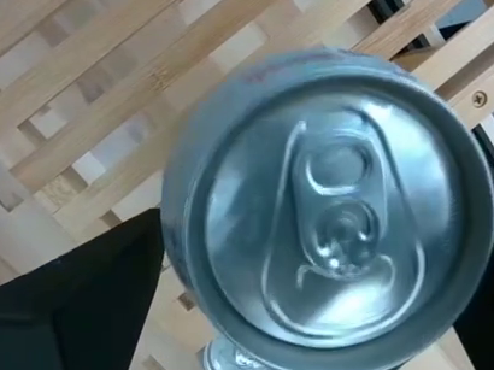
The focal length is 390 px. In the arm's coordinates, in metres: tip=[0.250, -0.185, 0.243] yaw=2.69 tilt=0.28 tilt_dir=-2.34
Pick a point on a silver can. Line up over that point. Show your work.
Silver can: pixel (328, 205)
Spot straight below the gripper: (301, 228)
Offset right in the picture ≈ -0.001 m
Offset up in the picture ≈ 0.013 m
Picture right, in the arm's axes = (cos(yaw), sin(yaw)) = (cos(2.69), sin(2.69)) = (-0.900, 0.436)
Picture up, in the arm's axes = (-sin(yaw), cos(yaw)) = (-0.436, -0.900)
Move = offset right · picture right + offset up · picture up = -0.001 · (-0.900, 0.436) + 0.013 · (-0.436, -0.900) = (-0.005, -0.012) m
Target = tip + move = (0.250, -0.185) + (-0.005, -0.012) = (0.245, -0.197) m
Distance to move = √((-0.005)² + (-0.012)²) = 0.013 m
Lined up already (within 0.02 m)? 0.013 < 0.02, so yes
